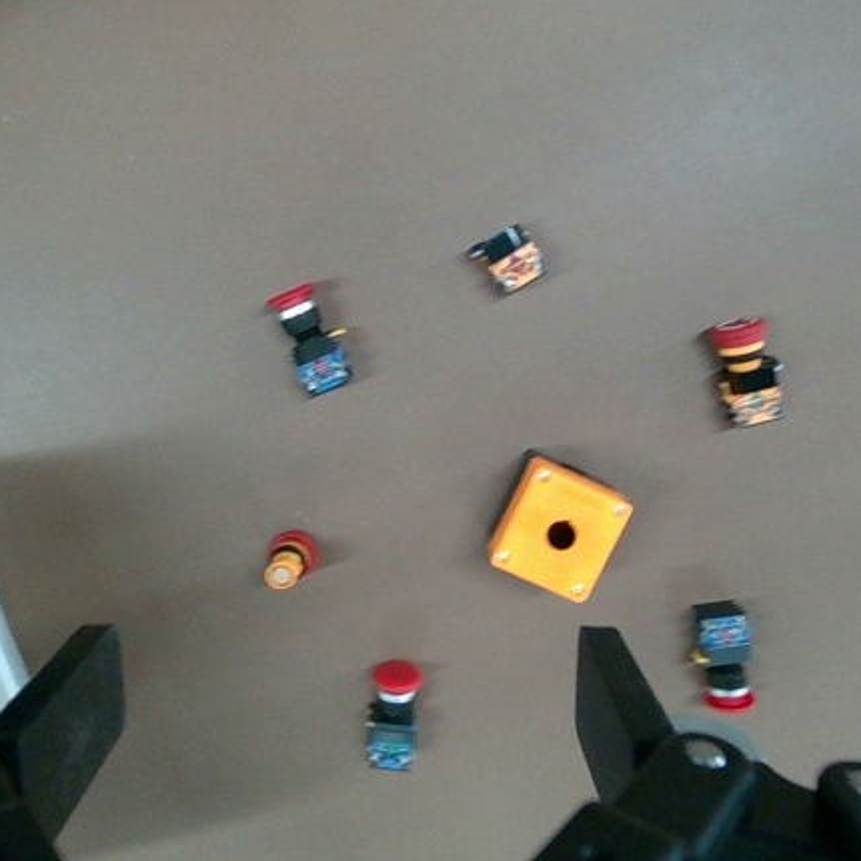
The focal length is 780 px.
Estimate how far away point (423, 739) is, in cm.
62.4
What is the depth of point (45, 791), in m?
0.119
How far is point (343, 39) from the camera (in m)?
0.552
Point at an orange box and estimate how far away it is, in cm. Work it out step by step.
Pixel: (561, 525)
Edge pixels: (536, 583), (582, 474)
Size in pixels = sqrt((582 - 536)**2 + (583 - 474)**2) = 118 px
Actual size ~ 8.2 cm
Distance = focal length * actual size / size in pixels = 780 * 8.2 / 118 = 54.2 cm
